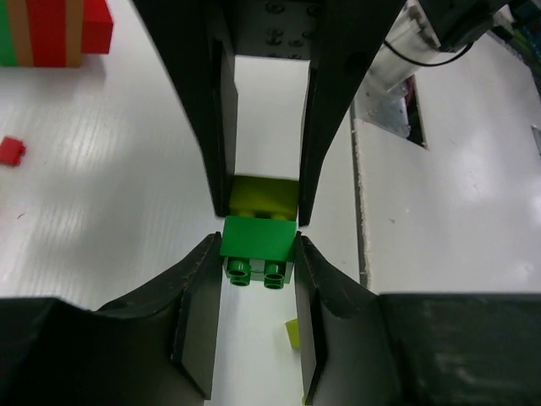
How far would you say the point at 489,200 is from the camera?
49.1 centimetres

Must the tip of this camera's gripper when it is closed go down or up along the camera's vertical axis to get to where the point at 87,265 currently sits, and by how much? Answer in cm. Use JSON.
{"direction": "down", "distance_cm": 2.0}

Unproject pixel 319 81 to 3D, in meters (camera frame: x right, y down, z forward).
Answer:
(0.015, -0.039, 0.107)

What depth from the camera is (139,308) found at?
72 millimetres

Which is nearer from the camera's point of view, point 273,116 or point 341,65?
point 341,65

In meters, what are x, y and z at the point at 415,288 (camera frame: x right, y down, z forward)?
(0.149, 0.089, 0.346)

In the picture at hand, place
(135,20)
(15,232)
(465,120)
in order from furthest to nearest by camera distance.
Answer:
1. (465,120)
2. (135,20)
3. (15,232)

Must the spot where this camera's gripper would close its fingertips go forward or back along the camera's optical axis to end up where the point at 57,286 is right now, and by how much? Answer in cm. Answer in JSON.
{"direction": "forward", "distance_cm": 4.6}

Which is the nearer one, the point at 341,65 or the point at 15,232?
the point at 341,65

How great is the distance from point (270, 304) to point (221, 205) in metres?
0.14

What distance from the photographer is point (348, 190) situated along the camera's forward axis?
0.35m

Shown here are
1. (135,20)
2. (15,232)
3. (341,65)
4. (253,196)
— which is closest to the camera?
(341,65)

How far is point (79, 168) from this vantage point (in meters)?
0.22

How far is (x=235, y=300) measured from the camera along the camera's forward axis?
0.25 meters

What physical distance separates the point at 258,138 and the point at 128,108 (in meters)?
0.11

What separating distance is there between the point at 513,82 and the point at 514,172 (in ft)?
0.94

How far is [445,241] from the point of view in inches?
15.75

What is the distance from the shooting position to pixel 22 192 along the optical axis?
20.2cm

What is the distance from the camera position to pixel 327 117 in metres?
0.12

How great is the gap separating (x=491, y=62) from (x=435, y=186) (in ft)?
1.52

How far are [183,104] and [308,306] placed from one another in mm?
79

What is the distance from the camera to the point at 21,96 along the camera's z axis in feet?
0.72

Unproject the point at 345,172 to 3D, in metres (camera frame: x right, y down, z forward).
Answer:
(0.077, -0.034, 0.358)

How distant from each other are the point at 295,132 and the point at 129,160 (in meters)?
0.17

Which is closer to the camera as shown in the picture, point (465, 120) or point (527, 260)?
point (527, 260)

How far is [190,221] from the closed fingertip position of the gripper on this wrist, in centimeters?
11.6

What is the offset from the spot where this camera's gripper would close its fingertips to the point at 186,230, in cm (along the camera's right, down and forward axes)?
(-5.8, 0.2, 9.8)
